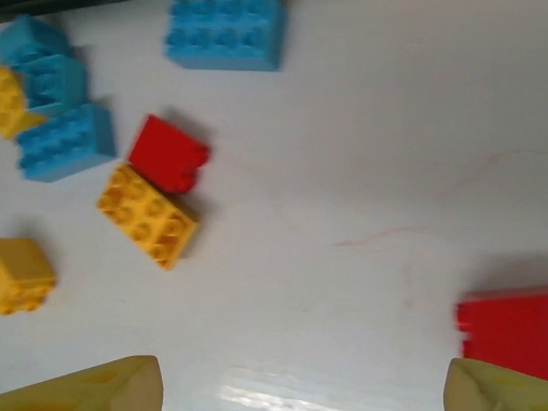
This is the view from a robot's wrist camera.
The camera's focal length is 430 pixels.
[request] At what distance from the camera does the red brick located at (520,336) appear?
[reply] Approximately 14.6 centimetres
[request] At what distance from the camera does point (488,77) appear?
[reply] Approximately 18.6 centimetres
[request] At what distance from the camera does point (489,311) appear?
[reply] Approximately 15.2 centimetres
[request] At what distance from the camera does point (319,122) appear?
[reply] Approximately 21.9 centimetres
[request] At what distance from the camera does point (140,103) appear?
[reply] Approximately 27.0 centimetres
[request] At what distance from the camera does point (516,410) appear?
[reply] Approximately 6.4 centimetres
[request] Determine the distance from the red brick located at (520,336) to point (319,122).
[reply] Approximately 13.3 centimetres
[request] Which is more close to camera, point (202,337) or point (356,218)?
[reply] Point (356,218)
